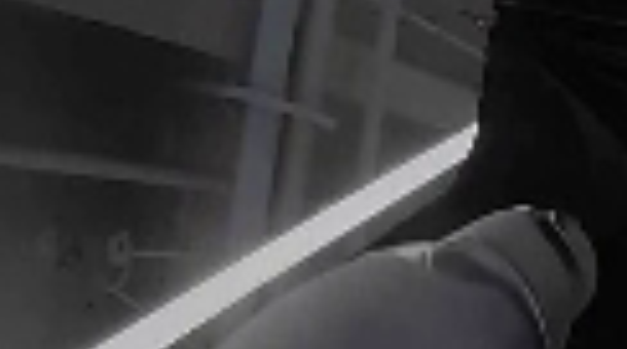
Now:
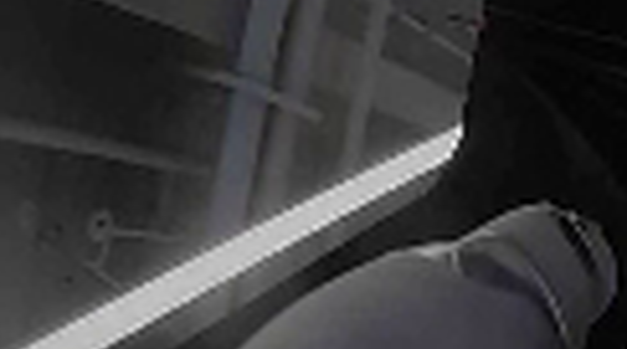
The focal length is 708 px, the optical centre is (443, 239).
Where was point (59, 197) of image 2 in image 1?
[77, 223]
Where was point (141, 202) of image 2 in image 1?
[159, 222]
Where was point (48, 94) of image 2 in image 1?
[62, 121]
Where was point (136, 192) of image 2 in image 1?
[153, 212]
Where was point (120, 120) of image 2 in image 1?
[135, 142]
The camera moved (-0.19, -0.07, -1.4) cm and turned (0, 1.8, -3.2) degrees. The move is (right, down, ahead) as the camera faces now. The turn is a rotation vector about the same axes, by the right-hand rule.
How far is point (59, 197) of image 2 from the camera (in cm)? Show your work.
Same point in image 1: (77, 223)
Lens distortion: too large to triangulate
Estimated depth ≈ 217.5 cm
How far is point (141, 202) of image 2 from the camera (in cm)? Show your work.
Same point in image 1: (159, 222)
Lens distortion: too large to triangulate
Estimated depth ≈ 237.9 cm
